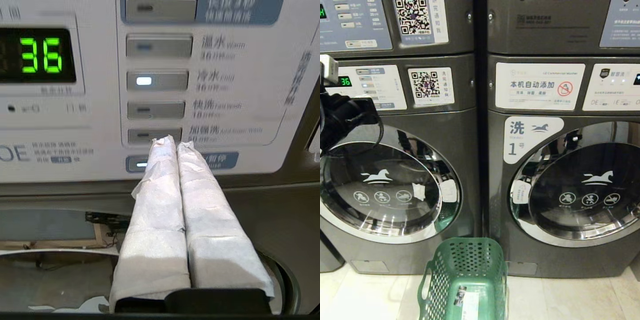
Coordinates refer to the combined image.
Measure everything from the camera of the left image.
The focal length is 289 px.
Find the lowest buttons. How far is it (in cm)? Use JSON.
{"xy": [154, 134], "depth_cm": 15.1}
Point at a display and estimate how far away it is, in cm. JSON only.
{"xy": [39, 54], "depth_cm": 11.8}
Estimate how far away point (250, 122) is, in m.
0.154
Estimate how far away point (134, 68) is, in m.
0.125
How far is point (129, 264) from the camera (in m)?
0.080
